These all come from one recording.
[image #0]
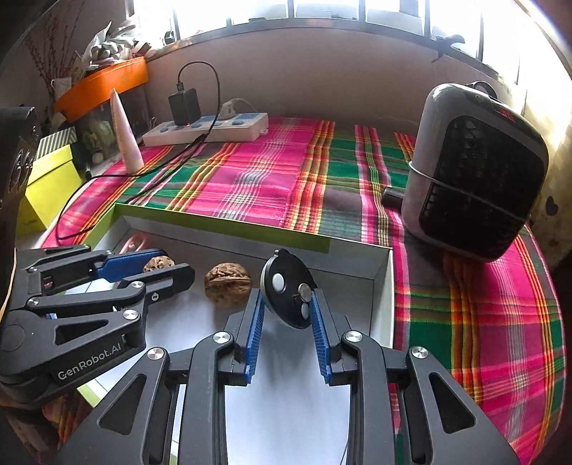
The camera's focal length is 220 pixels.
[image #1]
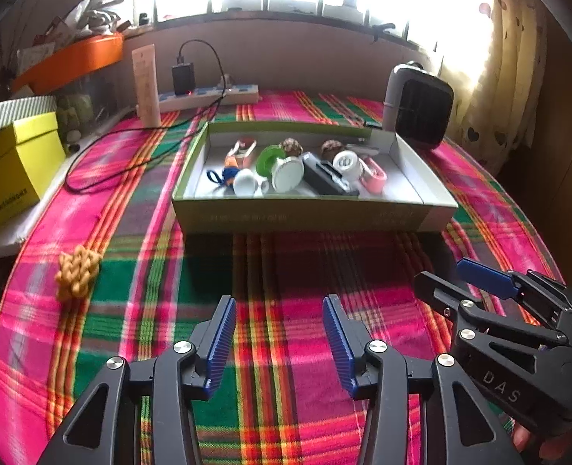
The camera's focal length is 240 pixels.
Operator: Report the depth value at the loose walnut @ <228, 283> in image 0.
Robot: It's about 12.3 centimeters away.
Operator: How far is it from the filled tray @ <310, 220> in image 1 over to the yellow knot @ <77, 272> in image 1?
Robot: It's about 18.3 centimeters.
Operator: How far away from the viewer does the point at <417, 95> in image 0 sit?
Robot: It's 30.8 centimeters away.
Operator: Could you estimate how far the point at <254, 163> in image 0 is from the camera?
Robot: Estimated at 26.0 centimeters.
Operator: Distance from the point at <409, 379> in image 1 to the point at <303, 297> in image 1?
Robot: Straight line: 9.3 centimeters.
